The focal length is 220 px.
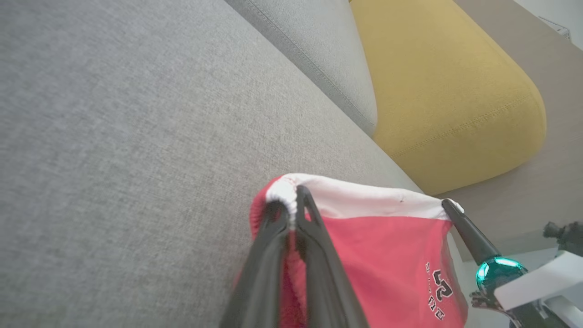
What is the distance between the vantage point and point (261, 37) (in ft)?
0.841

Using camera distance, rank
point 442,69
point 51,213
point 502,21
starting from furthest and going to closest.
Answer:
point 502,21 > point 442,69 > point 51,213

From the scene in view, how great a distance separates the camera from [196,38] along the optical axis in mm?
164

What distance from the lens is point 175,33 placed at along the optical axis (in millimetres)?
151

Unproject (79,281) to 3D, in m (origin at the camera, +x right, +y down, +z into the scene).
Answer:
(-0.075, 0.038, 0.074)

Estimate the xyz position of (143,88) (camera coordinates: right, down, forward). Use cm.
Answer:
(-8.0, -4.6, 11.8)

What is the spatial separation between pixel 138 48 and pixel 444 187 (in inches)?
32.47

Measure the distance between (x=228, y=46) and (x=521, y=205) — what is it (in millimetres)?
843

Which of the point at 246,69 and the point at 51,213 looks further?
the point at 246,69

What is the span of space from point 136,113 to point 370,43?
1.016 meters

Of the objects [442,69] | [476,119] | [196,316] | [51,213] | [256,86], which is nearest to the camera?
[51,213]

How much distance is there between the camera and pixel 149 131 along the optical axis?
0.111m

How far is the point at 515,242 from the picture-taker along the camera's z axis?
0.627m

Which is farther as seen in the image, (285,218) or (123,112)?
(123,112)

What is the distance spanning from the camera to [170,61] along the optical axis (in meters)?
0.138

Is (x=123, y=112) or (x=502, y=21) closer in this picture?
(x=123, y=112)

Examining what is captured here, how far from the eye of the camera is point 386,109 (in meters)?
0.679

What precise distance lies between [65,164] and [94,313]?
57 millimetres

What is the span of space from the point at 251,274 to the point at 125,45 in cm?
14.2

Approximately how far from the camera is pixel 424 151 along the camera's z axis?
589 millimetres

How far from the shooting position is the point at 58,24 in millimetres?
99

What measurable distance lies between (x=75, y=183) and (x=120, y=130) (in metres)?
0.031

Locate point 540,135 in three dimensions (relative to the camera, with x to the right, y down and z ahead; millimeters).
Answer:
(617, -96, 519)
